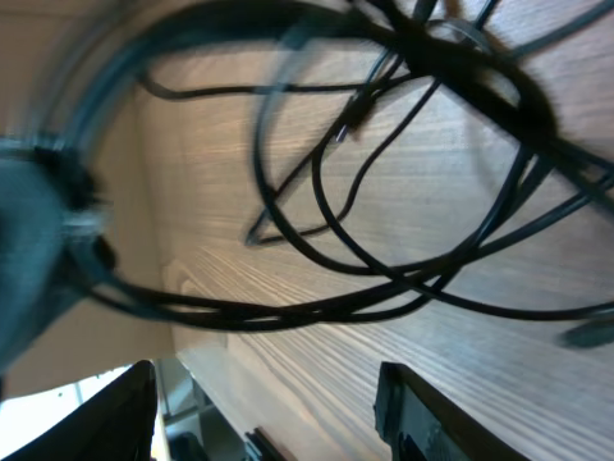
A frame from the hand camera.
the surface at [145, 129] distance to camera	72.8 centimetres
nearest pick (the surface at [372, 92], the surface at [534, 214])	The surface at [534, 214]
depth at the surface at [511, 374]	21.7 centimetres
depth to the surface at [270, 264]	41.6 centimetres
